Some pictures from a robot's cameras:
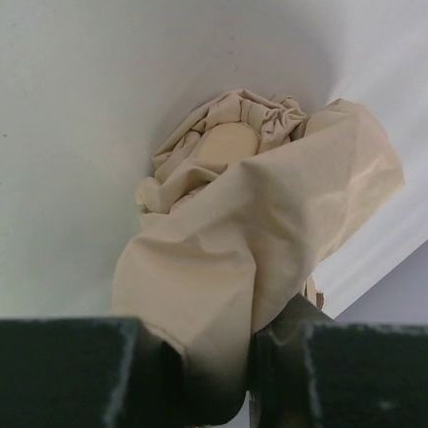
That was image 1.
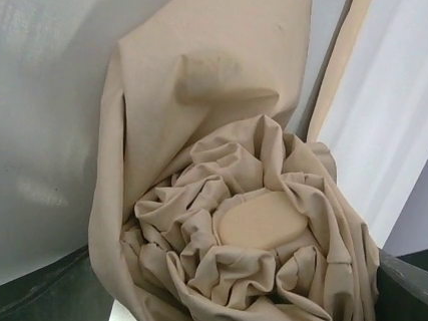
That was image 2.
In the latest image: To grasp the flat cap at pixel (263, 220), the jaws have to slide right.
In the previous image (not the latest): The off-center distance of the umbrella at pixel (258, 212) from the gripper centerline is 0.8 centimetres to the right.
